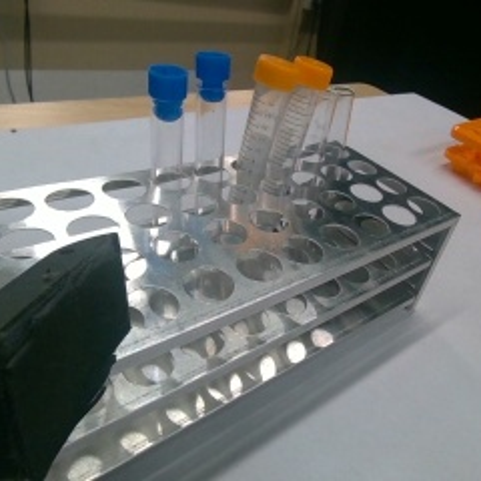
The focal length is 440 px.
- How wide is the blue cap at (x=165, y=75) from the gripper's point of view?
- ~1.4 centimetres
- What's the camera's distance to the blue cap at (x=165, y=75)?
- ~17.0 centimetres
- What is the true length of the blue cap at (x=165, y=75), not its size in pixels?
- ~2.2 centimetres
